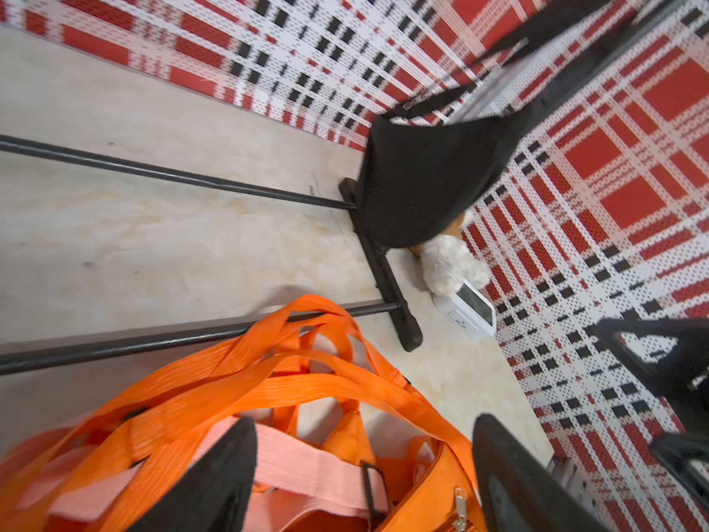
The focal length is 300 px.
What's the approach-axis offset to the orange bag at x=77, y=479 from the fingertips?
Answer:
3.1cm ahead.
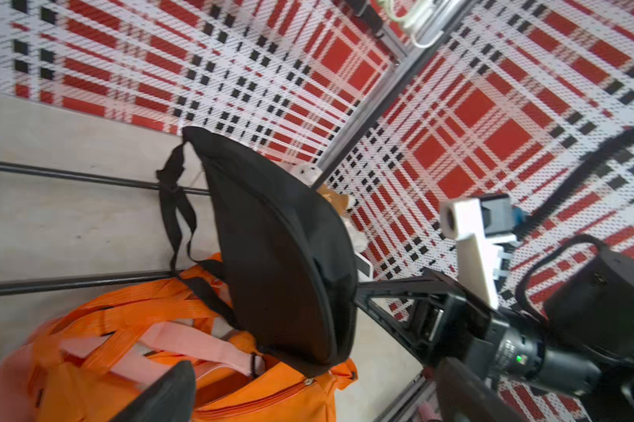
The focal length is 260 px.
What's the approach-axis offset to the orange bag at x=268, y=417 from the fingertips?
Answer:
12.6cm ahead.
